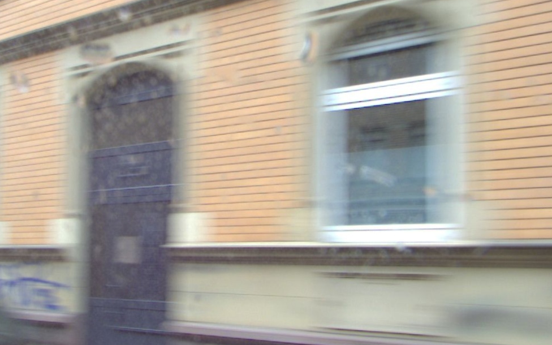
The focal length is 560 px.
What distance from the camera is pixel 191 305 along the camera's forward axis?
5.63 meters

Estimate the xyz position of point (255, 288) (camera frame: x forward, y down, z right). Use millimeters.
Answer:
(5378, 1084, -198)

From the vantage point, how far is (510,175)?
15.6 feet

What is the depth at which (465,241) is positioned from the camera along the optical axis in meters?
4.76

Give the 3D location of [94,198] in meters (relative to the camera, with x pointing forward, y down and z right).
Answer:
(6.56, 0.28, -2.21)

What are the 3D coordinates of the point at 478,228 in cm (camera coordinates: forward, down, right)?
(476, 45, 158)

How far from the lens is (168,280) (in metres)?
6.00

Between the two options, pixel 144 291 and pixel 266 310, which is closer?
pixel 266 310

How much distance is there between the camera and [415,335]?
4.80m

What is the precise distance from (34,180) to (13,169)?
0.41 m

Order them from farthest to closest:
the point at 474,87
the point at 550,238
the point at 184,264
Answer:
the point at 184,264 > the point at 474,87 > the point at 550,238

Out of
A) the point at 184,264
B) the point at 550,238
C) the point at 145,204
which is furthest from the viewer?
the point at 145,204

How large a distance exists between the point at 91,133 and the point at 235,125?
2.17m

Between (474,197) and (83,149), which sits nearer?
(474,197)

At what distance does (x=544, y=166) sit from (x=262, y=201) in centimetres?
231

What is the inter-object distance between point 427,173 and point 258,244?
1616mm

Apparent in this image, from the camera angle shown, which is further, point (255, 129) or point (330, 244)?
point (255, 129)

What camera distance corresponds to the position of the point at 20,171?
6.87 metres

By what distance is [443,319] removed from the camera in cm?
474

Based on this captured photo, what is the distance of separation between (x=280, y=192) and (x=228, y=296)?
1.13 meters

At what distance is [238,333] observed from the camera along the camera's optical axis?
524 centimetres

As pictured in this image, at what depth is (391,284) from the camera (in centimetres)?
496

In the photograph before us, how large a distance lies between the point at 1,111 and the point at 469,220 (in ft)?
19.2
